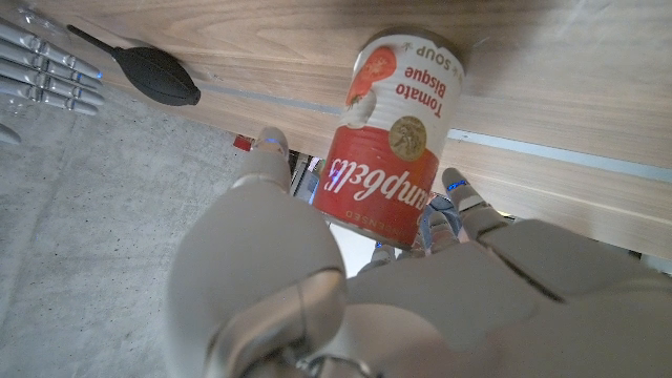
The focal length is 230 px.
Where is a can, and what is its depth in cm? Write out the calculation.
Position in the image: (381, 166)
Edge pixels: (361, 232), (422, 29)
Apparent span = sqrt((422 - 361)^2 + (232 - 29)^2) = 212 px
Real span: about 10.0 cm
Depth = focal length * real span / apparent span = 230 * 10.0 / 212 = 10.8 cm
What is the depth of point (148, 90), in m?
0.271
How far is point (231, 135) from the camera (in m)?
1.095
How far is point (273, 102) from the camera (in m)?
0.301
